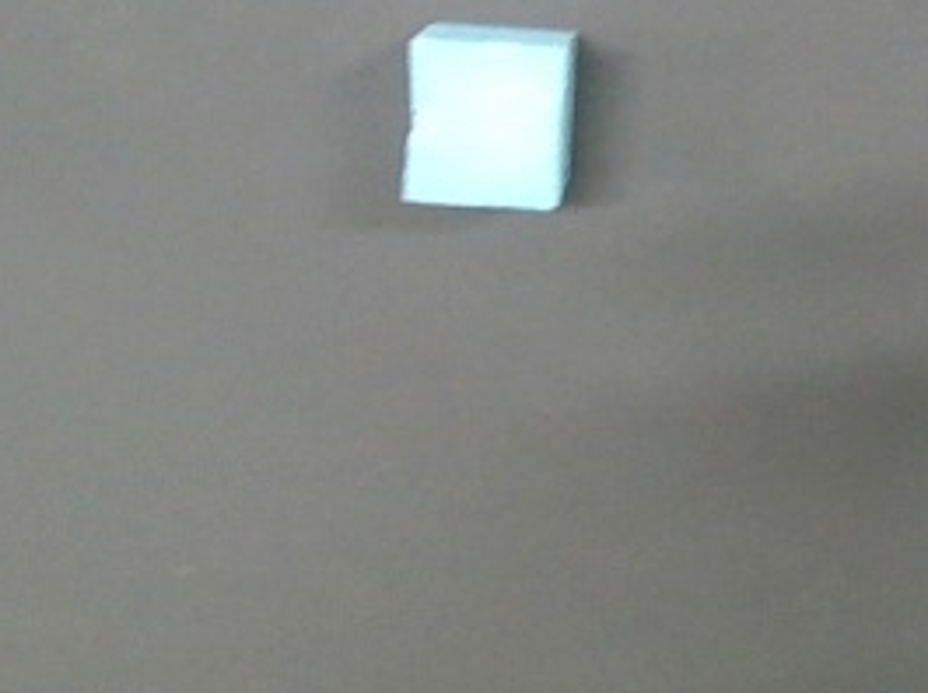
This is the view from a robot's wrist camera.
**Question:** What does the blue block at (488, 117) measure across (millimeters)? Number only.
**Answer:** 64

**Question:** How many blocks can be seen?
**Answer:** There is one block.

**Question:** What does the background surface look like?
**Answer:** It is a plain, grey surface with some soft shadows.

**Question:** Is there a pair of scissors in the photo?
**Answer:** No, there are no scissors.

